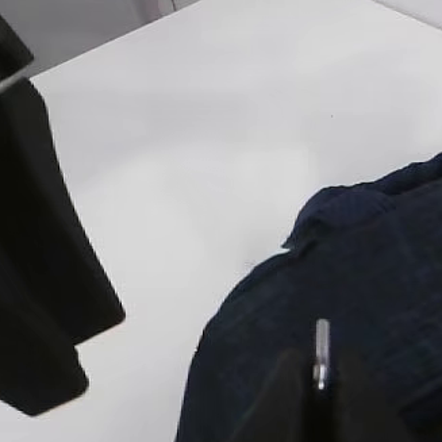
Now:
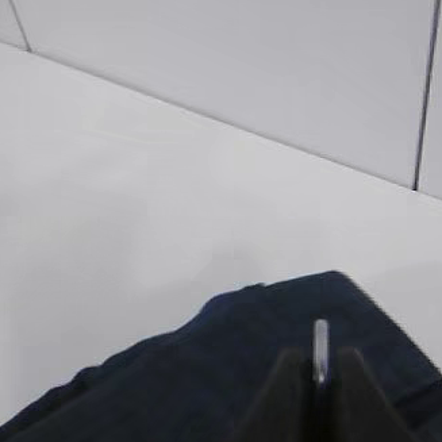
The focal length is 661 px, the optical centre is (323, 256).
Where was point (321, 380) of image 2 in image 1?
on the gripper
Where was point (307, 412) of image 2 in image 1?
on the gripper
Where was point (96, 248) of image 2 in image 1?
[402, 157]
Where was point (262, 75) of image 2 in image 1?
out of view
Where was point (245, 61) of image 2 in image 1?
out of view
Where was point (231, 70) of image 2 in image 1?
out of view
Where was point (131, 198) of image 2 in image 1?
[435, 121]
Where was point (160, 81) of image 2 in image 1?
out of view
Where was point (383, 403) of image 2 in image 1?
on the gripper
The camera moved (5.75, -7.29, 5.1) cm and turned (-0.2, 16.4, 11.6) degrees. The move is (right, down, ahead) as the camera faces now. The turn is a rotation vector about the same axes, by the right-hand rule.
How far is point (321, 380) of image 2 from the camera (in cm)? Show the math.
Same point in image 1: it moves with the camera, so can't triangulate
Estimated depth ≈ 10.4 cm
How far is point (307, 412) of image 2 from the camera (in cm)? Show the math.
Same point in image 1: it moves with the camera, so can't triangulate
Estimated depth ≈ 9.5 cm
